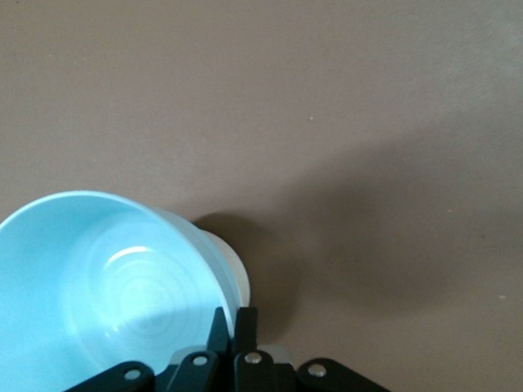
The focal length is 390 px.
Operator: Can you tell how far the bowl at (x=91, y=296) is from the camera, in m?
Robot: approx. 0.216 metres
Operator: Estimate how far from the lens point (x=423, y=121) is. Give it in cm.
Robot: approx. 25.3 centimetres
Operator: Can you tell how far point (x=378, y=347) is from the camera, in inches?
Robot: approx. 11.3 inches
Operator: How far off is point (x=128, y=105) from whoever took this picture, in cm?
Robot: approx. 32.0 centimetres
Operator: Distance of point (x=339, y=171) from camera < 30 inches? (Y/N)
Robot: Y
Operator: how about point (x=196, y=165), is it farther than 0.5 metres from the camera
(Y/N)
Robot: N
